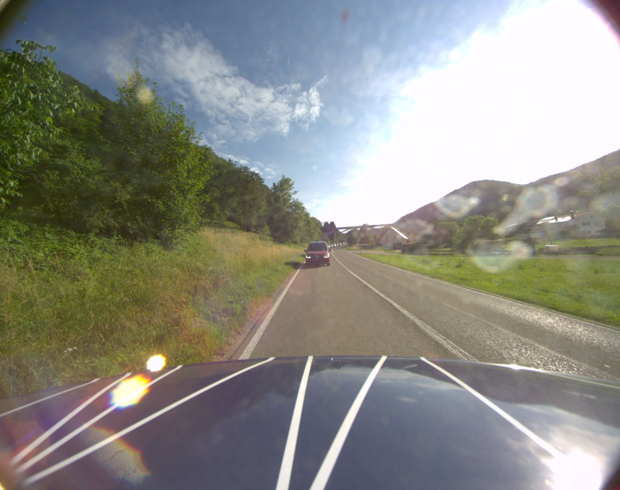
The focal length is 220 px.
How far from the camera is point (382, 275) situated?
425 inches

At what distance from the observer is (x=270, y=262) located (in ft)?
50.5

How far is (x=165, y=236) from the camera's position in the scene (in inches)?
402

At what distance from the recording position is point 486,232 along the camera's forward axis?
171 ft

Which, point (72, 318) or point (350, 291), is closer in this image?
point (72, 318)

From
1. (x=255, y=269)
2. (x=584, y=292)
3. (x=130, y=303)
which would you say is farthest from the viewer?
(x=255, y=269)

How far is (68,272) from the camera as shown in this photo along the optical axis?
5416 millimetres

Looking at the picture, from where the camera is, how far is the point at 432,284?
830cm

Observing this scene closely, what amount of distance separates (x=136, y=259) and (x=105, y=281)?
2.40 meters

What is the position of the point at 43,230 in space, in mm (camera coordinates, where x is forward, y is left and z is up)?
(6584, 8102, 522)

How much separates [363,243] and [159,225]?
65247 mm

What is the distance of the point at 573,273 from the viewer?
1326 centimetres

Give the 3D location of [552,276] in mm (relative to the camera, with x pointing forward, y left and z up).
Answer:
(11431, -12673, -1511)

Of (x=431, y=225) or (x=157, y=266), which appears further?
(x=431, y=225)

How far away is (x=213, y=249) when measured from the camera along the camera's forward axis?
45.8 ft

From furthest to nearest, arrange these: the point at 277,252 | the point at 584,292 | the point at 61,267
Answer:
the point at 277,252, the point at 584,292, the point at 61,267

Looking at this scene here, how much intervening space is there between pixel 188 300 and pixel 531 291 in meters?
11.1

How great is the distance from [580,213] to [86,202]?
410 ft

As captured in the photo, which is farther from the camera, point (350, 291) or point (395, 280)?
point (395, 280)

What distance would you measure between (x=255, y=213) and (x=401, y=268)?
52932mm

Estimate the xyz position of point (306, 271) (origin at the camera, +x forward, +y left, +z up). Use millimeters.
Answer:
(13437, 291, -1492)

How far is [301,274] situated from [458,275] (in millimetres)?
8360

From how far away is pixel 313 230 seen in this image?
71591 mm
